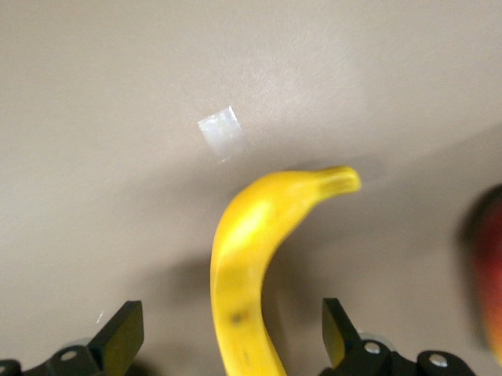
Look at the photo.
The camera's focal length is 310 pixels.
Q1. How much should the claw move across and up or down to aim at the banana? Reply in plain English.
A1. 0.8 inches to the right and 2.0 inches up should do it.

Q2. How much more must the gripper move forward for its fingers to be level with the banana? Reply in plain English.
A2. About 0.5 inches along the axis.

